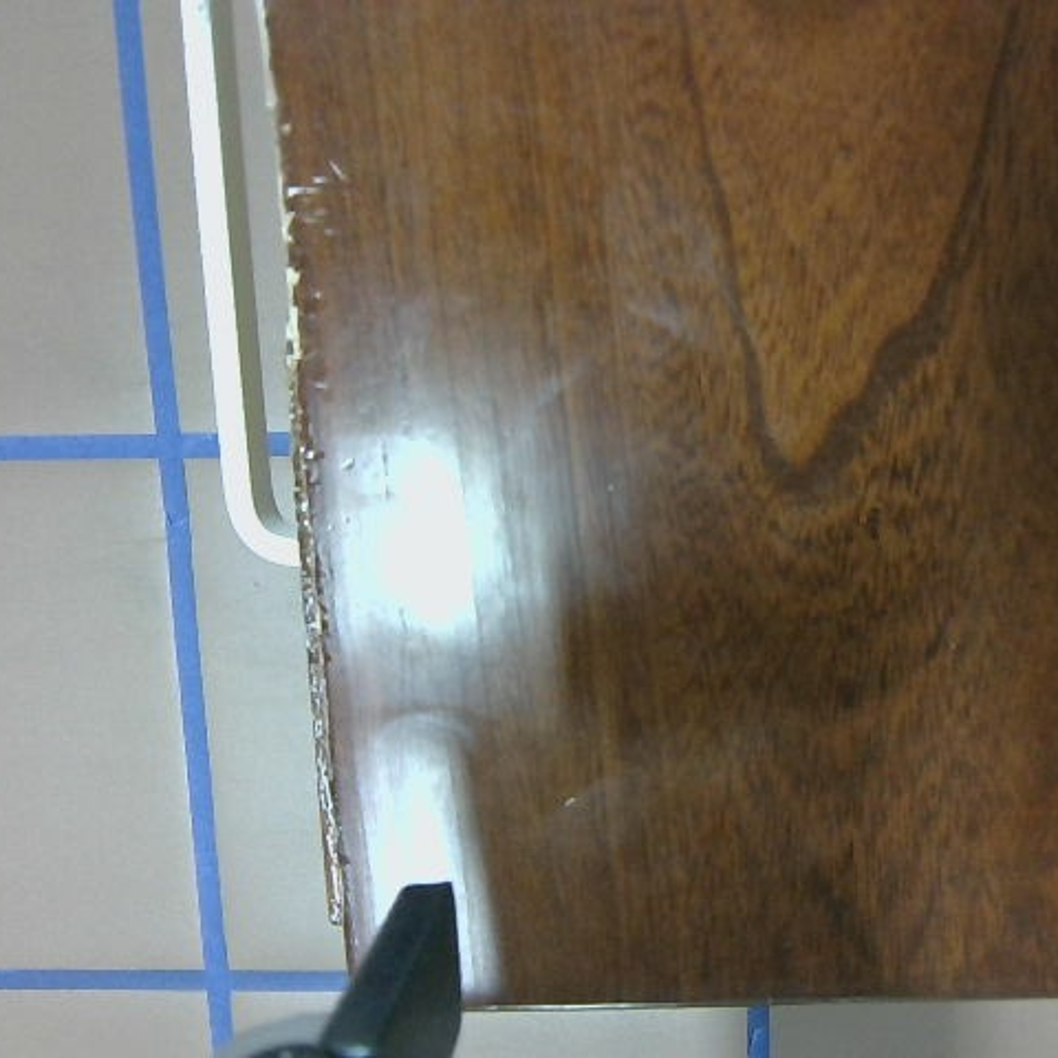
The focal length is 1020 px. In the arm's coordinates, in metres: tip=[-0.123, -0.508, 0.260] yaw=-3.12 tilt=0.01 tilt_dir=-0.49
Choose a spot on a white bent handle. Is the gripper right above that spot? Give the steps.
White bent handle: pixel (208, 49)
Where the gripper would land: (744, 773)
Gap right in the image ≈ -0.125 m
Gap up in the image ≈ 0.168 m
Image right, in the arm's axes = (cos(yaw), sin(yaw)) = (cos(-3.12), sin(-3.12)) = (-1.000, -0.022)
Image up, in the arm's axes = (-sin(yaw), cos(yaw)) = (0.022, -1.000)
Move = gap right × image right + gap up × image up = -0.125 × (-1.000, -0.022) + 0.168 × (0.022, -1.000) = (0.129, -0.165) m
New position = tip + move = (-0.123, -0.508) + (0.129, -0.165) = (0.006, -0.673) m
Distance to move = √(0.129² + (-0.165)²) = 0.209 m
Lined up (within 0.02 m)? 0.209 ≥ 0.02, so no
